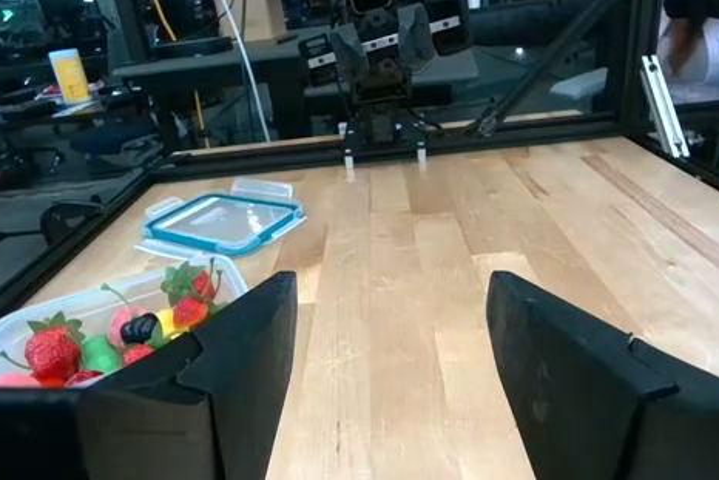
What's the approach-axis offset to the pink fruit seen at (127, 312) from the fingertips in cm? Digits only.

21.4

What is the vertical displacement of the pink fruit seen at (127, 312) from the gripper axis in the tool frame in cm?

13.8 down

Is the target, the pink fruit seen at (127, 312), left or right of where the fingers are?

left

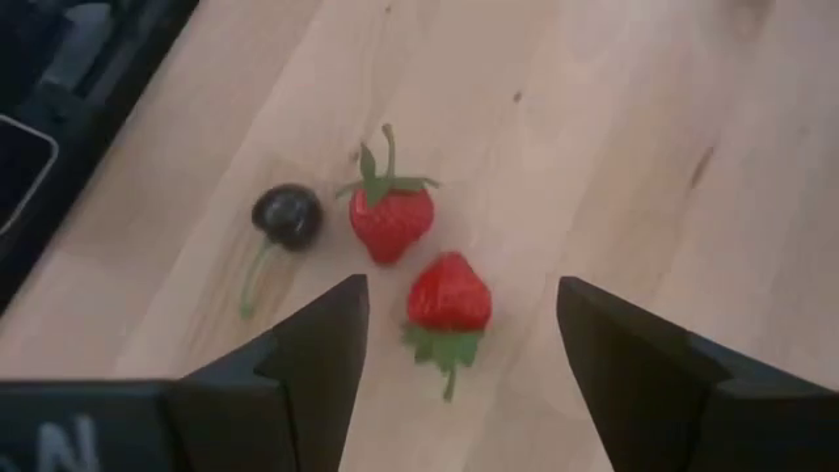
What's the approach-axis offset to the strawberry seen at (391, 205) from the fingertips in cm? Digits only.

4.6

What is the vertical displacement of the strawberry seen at (391, 205) from the gripper axis in the tool frame in cm?

1.3 up

Is the target, the strawberry seen at (391, 205), left or right of where the fingers are?

left

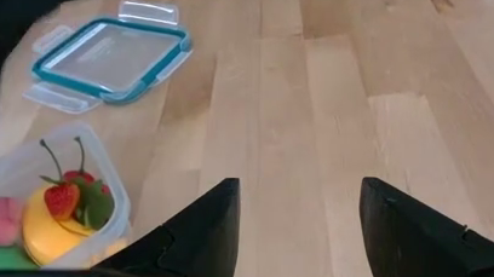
What's the approach-axis offset to the small pink round fruit seen at (1, 228) from the fingertips in cm? Digits only.

11.5

What is the vertical displacement of the small pink round fruit seen at (1, 228) from the gripper axis in the tool frame in cm?

8.9 down

Is the target, the small pink round fruit seen at (1, 228), left or right of where the fingers are?

left

